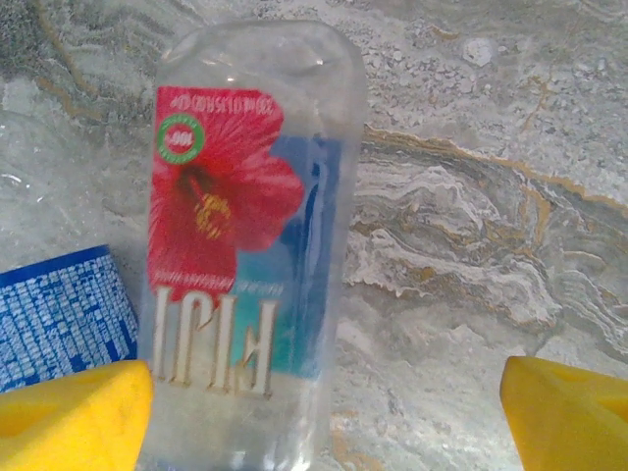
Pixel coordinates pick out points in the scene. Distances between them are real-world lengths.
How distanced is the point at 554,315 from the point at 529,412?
78 millimetres

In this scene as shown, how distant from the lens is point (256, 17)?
0.143 metres

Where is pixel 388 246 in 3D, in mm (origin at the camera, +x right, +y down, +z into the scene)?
(26, 4, 146)

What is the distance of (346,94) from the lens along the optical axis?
14.3cm

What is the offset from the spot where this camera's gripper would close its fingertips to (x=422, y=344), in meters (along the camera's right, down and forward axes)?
(0.039, 0.007, 0.055)

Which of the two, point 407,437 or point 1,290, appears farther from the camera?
point 407,437

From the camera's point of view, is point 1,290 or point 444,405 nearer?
point 1,290

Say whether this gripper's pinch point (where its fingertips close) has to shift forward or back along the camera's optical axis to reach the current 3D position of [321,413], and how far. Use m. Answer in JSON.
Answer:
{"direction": "forward", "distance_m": 0.058}

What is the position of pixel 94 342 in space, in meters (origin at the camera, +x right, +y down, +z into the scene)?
(-0.066, 0.032, 0.113)

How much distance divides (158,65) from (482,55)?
0.121 meters

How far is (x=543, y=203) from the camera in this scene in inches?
5.61

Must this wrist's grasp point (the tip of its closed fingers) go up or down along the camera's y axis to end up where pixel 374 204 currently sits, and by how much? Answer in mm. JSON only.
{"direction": "up", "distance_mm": 47}

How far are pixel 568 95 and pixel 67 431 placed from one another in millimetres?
176

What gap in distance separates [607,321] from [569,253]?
30 mm

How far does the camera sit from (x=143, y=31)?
145 mm

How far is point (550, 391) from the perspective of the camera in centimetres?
7.4

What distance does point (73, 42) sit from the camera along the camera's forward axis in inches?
5.74

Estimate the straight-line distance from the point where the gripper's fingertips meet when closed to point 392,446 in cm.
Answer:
8.0

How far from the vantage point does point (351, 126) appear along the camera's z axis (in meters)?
0.144

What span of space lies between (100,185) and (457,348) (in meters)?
0.152

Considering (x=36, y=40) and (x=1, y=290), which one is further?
(x=36, y=40)

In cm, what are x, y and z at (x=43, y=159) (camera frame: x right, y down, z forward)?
(-10.8, -3.0, 14.9)

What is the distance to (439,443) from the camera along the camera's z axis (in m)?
0.150

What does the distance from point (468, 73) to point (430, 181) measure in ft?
0.137

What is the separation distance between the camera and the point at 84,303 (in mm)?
113
